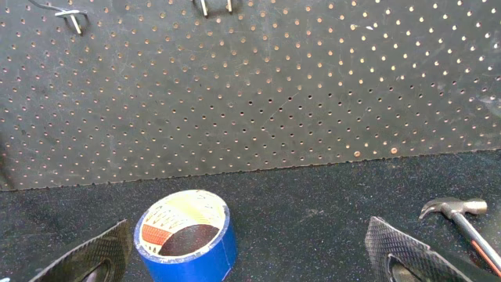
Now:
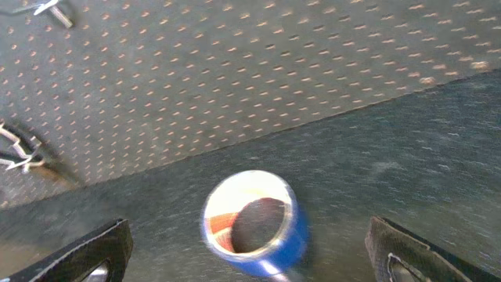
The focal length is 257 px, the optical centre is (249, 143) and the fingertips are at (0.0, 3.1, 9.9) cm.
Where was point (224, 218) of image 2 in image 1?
[158, 234]
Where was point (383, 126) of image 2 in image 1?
[319, 182]
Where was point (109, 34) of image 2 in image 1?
[110, 48]
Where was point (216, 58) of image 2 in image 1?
[193, 92]
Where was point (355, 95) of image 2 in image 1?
[301, 153]
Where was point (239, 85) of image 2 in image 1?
[206, 120]
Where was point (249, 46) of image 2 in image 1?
[222, 90]
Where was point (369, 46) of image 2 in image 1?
[315, 114]
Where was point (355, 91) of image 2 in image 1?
[301, 149]
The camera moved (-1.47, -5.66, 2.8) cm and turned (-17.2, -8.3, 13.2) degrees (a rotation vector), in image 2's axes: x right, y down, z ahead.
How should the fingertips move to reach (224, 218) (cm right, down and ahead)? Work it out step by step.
Same point in image 1: (158, 234)
Lens distortion: small
With the camera's turn undone = (158, 234) rotated by (17.2, 8.3, -13.2) degrees = (215, 164)
Shift in y = 164 - 218 = -54 px
Pixels from centre = 164 - 143 = 21 px
Depth = (focal length · move down - pixels from centre · move ahead) / shift = (257 · (-5.66) - 21 · 2.8) / (-54) = (-1454.62 - 58.8) / (-54) = -1513.42 / (-54) = 28.0 cm
Right of the camera = (x - centre x) · depth / focal length = (224 - 249) · 28.0 / 257 = -2.7 cm
Down from the camera = (y - centre y) · depth / focal length = (218 - 143) · 28.0 / 257 = 8.2 cm
From the fingertips = (right, down, depth) - fingertips = (-2.7, 8.2, 28.0) - (0.0, 3.1, 9.9) = (-2.7, 5.1, 18.1) cm
If I closed now, would that point be between the fingertips? no
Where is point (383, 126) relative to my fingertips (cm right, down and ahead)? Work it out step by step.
Same point in image 1: (319, 182)
Lens distortion: small
With the camera's turn undone = (319, 182) rotated by (17.2, 8.3, -13.2) degrees = (360, 82)
Shift in y = 82 - 126 = -44 px
Pixels from centre = 82 - 143 = -61 px
Depth = (focal length · move down - pixels from centre · move ahead) / shift = (257 · (-5.66) - (-61) · 2.8) / (-44) = (-1454.62 - (-170.8)) / (-44) = -1283.82 / (-44) = 29.2 cm
Right of the camera = (x - centre x) · depth / focal length = (383 - 249) · 29.2 / 257 = 15.2 cm
Down from the camera = (y - centre y) · depth / focal length = (126 - 143) · 29.2 / 257 = -1.9 cm
From the fingertips = (right, down, depth) - fingertips = (15.2, -1.9, 29.2) - (0.0, 3.1, 9.9) = (15.2, -5.0, 19.3) cm
If I closed now, would that point be between the fingertips? no
